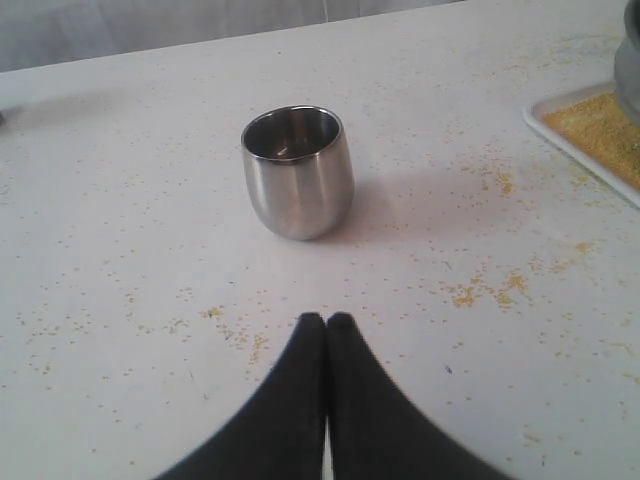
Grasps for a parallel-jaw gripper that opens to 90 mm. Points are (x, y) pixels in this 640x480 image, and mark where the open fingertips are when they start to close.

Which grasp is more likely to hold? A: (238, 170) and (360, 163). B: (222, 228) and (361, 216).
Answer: A

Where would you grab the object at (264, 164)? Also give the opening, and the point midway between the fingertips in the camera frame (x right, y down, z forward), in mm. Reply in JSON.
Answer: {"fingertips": [[233, 178], [361, 156]], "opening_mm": 90, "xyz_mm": [-14, -35, 340]}

